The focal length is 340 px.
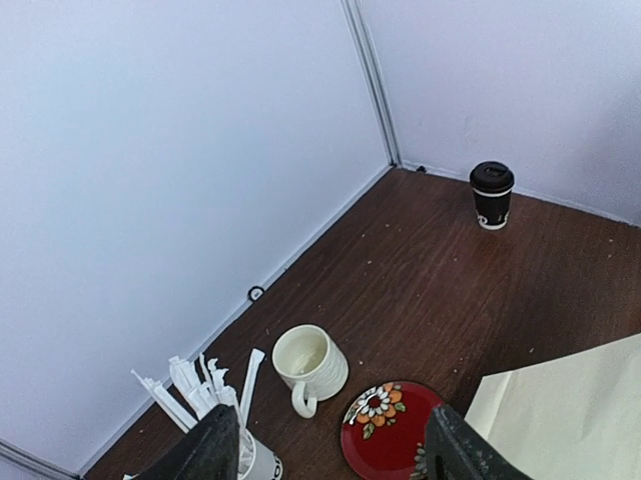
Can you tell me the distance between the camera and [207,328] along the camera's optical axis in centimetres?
67.8

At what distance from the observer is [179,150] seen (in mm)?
538

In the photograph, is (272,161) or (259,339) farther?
(272,161)

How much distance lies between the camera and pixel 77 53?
0.36 metres

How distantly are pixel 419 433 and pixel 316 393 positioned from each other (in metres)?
0.16

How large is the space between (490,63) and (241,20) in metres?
0.51

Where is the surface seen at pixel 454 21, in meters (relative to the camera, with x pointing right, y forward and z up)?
(0.263, 0.565, 0.483)

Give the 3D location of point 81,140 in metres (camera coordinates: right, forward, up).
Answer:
(-0.388, 0.411, 0.172)

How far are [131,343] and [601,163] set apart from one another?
3.360 feet

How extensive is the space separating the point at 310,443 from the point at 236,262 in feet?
1.29

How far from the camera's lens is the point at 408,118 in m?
0.84

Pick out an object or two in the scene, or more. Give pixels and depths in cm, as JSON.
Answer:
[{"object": "straw cup", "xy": [262, 462], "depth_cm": 37.0}]

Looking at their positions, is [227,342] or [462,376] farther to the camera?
[227,342]

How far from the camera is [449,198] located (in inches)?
29.40

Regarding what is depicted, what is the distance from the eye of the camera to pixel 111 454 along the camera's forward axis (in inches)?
19.97

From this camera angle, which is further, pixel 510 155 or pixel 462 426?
pixel 510 155

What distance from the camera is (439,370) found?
0.47 metres

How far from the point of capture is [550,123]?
574 millimetres
